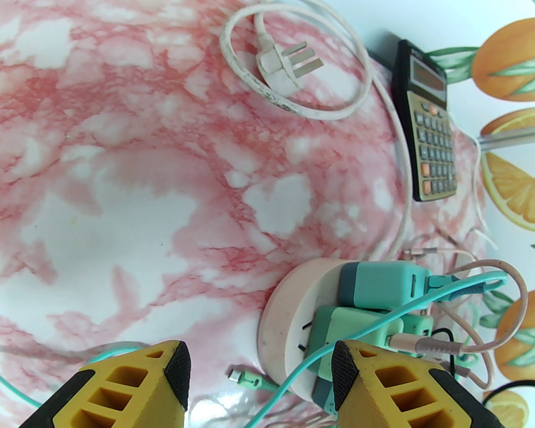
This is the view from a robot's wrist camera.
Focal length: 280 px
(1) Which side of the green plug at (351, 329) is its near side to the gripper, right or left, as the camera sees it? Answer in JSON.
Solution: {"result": "left"}
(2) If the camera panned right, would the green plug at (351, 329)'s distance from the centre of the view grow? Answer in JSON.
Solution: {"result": "no"}
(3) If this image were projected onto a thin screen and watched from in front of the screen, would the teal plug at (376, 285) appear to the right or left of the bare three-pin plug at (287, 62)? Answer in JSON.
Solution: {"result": "right"}
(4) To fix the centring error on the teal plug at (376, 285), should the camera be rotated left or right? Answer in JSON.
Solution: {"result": "right"}
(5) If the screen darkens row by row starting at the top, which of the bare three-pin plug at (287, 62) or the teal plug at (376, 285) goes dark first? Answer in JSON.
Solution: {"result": "the bare three-pin plug"}
